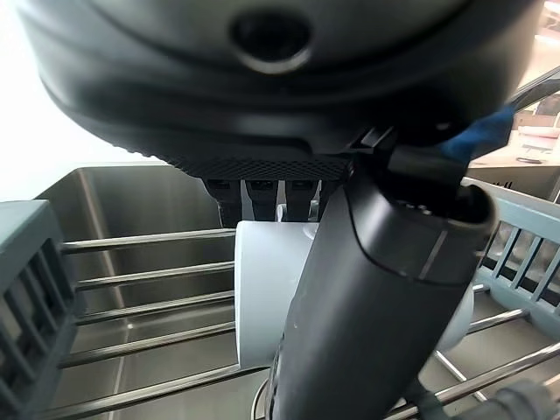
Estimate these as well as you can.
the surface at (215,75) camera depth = 4.6 cm.
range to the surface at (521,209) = 21.4 cm.
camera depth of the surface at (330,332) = 7.6 cm.
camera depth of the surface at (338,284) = 7.1 cm.
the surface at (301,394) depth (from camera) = 8.9 cm.
